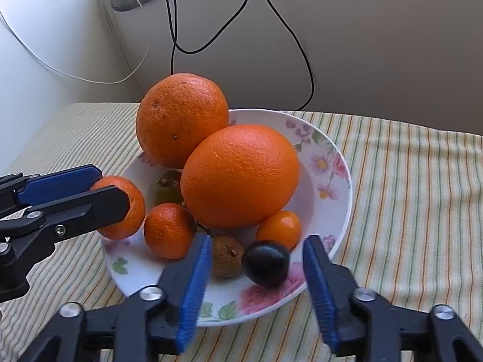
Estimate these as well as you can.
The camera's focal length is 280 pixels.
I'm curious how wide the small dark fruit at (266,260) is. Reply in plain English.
It measures about 0.023 m.
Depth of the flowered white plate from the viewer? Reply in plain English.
Somewhere near 0.167 m.
